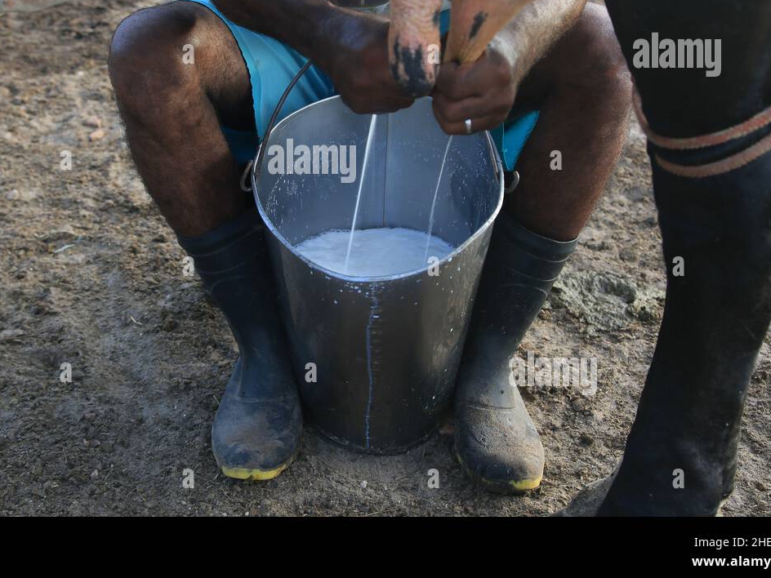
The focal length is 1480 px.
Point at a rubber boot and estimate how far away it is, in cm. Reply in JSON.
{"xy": [492, 353], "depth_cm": 174.5}
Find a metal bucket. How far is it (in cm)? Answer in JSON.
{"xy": [389, 317], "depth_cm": 156.4}
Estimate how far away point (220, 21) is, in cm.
169.1
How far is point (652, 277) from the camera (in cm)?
194.6
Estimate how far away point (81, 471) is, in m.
1.685
